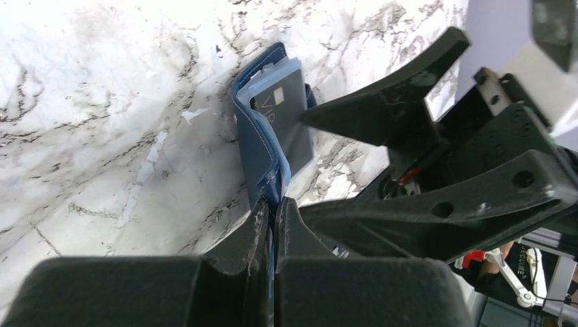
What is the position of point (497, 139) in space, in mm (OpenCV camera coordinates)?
(106, -14, 151)

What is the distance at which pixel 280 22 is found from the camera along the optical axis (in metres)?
0.219

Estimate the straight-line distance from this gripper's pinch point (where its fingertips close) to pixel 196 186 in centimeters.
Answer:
7.6

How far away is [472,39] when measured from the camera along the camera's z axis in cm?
60.8

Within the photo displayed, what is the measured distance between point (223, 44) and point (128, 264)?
181 millimetres

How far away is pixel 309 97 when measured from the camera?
0.244 meters

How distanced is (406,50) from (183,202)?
1.168ft

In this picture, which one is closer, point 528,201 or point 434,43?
point 528,201

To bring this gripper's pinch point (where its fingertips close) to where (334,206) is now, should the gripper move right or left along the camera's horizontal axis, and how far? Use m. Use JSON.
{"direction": "right", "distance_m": 0.030}

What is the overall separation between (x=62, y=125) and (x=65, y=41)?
0.123 ft

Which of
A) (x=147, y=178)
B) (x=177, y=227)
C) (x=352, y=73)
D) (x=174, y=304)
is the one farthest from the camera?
(x=352, y=73)

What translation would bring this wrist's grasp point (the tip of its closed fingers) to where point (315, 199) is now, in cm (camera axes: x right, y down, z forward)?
(3.2, 1.6, 16.7)

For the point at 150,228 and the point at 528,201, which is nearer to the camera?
the point at 528,201

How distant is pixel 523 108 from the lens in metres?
0.141

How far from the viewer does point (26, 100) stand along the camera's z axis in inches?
4.87

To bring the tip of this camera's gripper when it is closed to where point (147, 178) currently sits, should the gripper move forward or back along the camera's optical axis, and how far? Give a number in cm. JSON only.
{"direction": "forward", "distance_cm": 2.3}

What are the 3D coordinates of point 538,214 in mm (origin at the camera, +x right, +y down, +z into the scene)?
(98, 19, 116)

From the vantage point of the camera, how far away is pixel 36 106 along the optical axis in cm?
12.7

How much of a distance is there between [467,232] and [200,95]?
16.7 centimetres

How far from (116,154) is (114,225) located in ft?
0.134

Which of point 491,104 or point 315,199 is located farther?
point 315,199

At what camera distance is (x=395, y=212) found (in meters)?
0.147

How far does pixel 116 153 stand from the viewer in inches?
6.13

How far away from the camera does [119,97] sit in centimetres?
15.0

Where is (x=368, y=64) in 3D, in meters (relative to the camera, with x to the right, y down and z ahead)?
(0.086, -0.115, 0.331)

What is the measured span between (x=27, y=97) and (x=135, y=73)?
0.152 feet

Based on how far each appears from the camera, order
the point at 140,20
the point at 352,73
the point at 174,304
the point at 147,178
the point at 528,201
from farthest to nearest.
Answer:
the point at 352,73, the point at 147,178, the point at 140,20, the point at 528,201, the point at 174,304
